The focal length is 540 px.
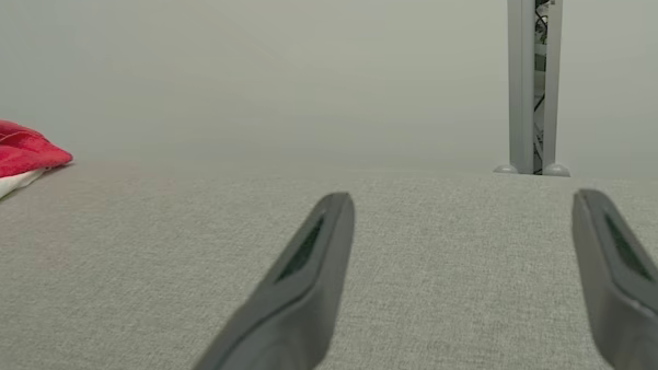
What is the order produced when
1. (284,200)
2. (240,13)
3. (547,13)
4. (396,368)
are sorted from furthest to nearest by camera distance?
1. (240,13)
2. (547,13)
3. (284,200)
4. (396,368)

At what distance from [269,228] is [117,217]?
0.133m

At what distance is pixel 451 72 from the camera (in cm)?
70.9

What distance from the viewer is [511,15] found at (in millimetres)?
644

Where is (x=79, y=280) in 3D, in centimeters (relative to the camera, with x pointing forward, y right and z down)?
(39.7, -15.4, 5.8)

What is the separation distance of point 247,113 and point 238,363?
2.647 feet

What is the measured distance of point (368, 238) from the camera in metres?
0.388

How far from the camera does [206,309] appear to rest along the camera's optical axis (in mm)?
345

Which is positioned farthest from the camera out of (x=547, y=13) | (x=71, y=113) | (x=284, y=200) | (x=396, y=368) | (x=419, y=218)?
(x=71, y=113)

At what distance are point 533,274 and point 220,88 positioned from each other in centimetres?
63.9

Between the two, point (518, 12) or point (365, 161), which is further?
point (365, 161)

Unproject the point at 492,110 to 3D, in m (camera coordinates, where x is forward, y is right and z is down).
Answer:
(0.713, 0.218, -0.100)

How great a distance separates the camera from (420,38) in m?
0.703

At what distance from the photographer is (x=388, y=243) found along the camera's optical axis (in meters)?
0.375

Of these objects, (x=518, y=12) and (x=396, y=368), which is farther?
(x=518, y=12)

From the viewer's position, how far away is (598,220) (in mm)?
92

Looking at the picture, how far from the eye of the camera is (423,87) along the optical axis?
73.5 centimetres

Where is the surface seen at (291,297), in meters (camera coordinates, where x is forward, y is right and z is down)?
(0.085, -0.005, 0.016)

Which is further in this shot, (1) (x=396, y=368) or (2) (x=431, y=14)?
(2) (x=431, y=14)

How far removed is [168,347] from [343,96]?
52.2cm

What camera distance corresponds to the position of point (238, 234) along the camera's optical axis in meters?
0.418

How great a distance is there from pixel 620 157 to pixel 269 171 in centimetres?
46.4

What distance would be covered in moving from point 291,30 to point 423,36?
0.613 feet
